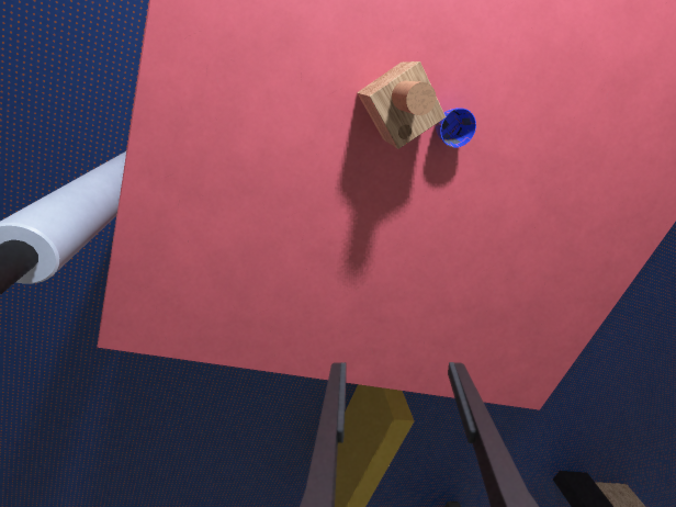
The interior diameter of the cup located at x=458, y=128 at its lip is 5.0 centimeters.
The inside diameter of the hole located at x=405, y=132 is 1.8 centimeters.
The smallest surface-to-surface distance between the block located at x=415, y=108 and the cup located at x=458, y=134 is 1.5 centimeters.
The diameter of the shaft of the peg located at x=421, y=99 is 3.3 centimeters.
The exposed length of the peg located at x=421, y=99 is 5.4 centimeters.
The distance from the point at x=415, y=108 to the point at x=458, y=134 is 17.1 centimeters.
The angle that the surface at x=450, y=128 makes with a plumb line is 89°.
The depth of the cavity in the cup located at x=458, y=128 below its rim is 3.3 centimeters.
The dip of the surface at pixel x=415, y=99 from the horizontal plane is 0°.
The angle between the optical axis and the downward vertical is 28°.
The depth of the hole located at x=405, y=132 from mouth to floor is 0.8 centimeters.
